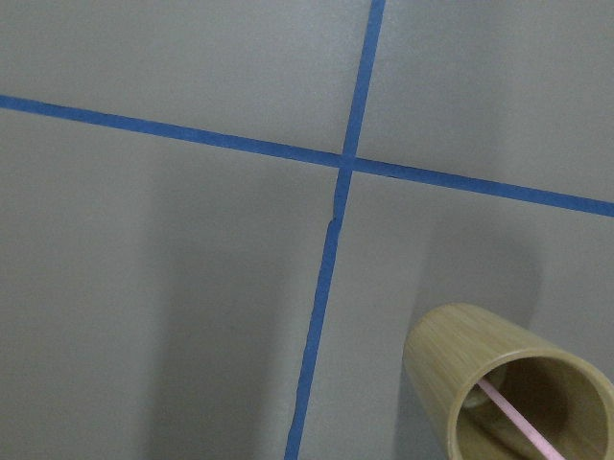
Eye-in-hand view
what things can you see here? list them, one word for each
cup, stick, lines

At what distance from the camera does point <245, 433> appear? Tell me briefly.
The camera sees point <245, 433> at a depth of 33.1 centimetres.

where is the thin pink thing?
inside the tan cup

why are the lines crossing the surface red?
they're not red, the lines are blue.

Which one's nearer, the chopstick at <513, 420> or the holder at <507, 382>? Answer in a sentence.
Between the chopstick at <513, 420> and the holder at <507, 382>, the one closer to the camera is the chopstick.

